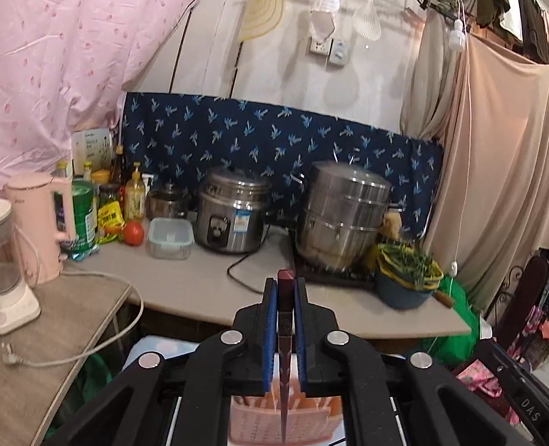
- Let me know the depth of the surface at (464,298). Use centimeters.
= 101.0
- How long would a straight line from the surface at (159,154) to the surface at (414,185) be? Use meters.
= 1.121
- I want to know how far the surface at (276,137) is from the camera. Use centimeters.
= 104.2
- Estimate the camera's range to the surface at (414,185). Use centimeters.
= 104.6
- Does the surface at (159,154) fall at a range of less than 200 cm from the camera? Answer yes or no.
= yes
